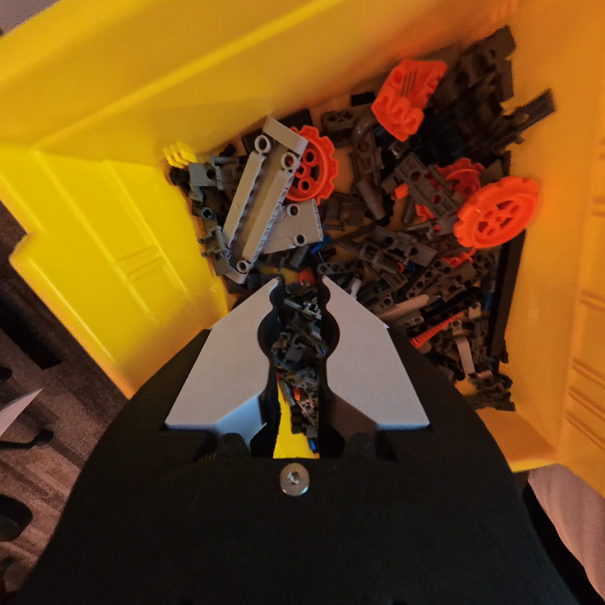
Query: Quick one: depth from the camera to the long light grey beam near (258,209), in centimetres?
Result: 14.4
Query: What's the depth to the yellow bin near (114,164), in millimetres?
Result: 109
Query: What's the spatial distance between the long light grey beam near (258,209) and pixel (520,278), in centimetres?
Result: 17.1
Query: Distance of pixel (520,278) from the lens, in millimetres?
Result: 164
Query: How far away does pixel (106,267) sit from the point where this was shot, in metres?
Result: 0.095
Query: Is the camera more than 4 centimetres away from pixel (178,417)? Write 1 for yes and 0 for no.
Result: 1
